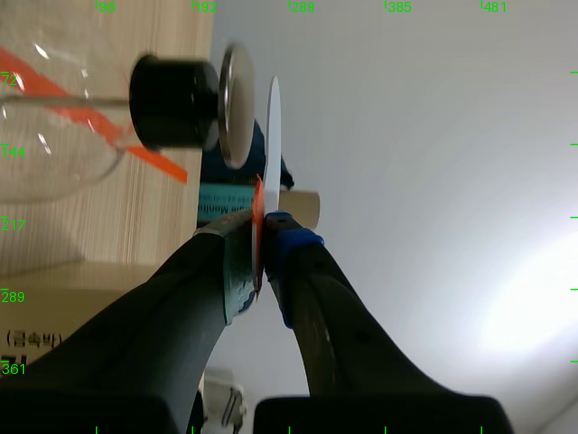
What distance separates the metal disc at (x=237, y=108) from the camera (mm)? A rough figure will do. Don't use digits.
one hundred forty-four millimetres
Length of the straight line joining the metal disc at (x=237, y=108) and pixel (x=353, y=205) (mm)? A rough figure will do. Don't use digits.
one thousand one hundred twenty-five millimetres
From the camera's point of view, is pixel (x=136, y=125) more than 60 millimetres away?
yes
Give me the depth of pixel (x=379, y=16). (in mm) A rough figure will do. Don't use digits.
eight hundred eighty-one millimetres
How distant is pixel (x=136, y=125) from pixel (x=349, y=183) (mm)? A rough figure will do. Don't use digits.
one thousand eighty-four millimetres
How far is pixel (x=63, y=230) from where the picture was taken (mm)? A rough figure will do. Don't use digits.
two hundred sixty-seven millimetres
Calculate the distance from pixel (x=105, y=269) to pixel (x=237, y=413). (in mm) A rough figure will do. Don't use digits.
two thousand one hundred eighty-three millimetres
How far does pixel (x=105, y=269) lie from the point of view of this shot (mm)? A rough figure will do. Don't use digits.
two hundred fifty-nine millimetres
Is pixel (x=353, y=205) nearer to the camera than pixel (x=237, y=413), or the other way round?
pixel (x=353, y=205)
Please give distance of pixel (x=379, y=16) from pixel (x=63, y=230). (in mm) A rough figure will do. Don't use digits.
eight hundred eighty-eight millimetres
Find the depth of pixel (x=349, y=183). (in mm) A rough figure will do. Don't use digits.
one thousand one hundred ninety millimetres
